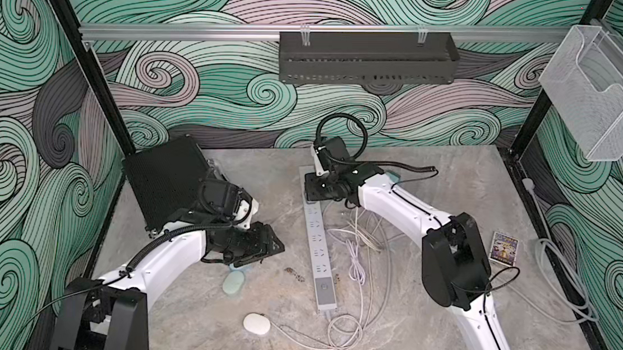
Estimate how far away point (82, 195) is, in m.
1.03
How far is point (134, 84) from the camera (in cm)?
110.4
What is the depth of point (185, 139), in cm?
118.6
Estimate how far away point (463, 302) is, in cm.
62.0
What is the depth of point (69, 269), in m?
0.97
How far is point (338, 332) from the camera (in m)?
0.88
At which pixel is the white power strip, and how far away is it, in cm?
(324, 279), 93.4 cm
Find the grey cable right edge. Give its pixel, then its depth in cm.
(564, 290), 96.2 cm
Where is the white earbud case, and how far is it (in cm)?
(257, 323), 87.6 cm
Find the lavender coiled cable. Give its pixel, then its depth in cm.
(356, 271), 95.2 cm
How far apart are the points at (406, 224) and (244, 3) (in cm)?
63.4
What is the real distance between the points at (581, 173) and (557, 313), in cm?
34.7
